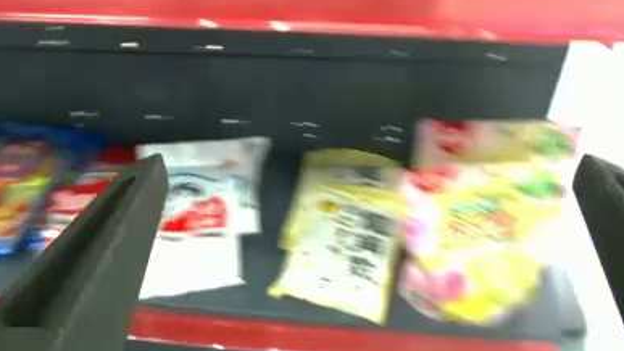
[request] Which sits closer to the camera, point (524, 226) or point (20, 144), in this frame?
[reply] point (524, 226)
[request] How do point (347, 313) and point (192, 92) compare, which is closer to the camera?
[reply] point (347, 313)
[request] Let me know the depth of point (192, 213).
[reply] 69.0 centimeters
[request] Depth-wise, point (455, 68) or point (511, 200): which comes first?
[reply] point (511, 200)
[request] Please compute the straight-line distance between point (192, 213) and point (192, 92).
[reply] 19.7 centimeters
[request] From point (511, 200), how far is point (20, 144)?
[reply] 70.9 centimeters
